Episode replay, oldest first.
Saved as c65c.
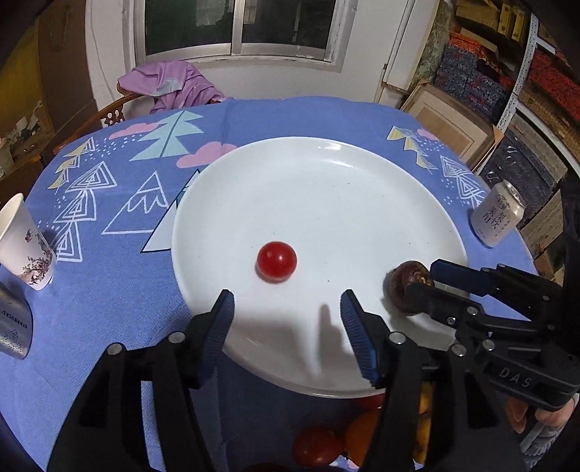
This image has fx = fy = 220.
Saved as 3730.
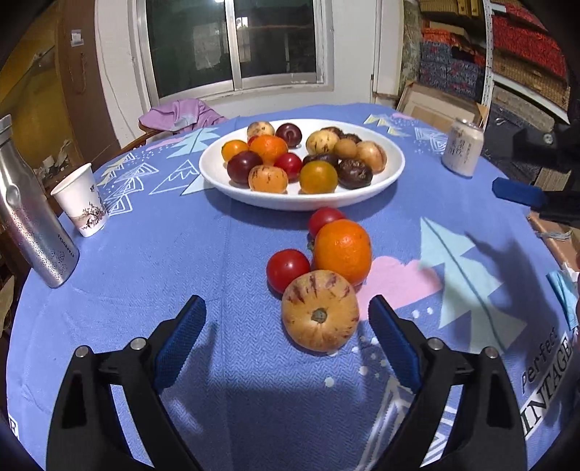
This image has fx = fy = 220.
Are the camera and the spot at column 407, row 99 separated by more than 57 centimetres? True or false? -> True
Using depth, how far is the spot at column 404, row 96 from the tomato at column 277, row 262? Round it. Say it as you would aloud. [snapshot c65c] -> One hundred sixty centimetres
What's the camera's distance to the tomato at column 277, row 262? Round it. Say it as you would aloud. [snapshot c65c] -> Fourteen centimetres
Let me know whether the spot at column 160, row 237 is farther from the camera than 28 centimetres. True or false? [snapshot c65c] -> False
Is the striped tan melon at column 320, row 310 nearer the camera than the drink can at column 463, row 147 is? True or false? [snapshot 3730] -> True
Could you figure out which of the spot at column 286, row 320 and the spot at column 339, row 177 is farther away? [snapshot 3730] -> The spot at column 339, row 177
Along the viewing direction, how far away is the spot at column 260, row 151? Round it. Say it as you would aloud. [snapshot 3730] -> Twenty-four centimetres
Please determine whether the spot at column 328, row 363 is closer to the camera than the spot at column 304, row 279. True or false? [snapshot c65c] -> True
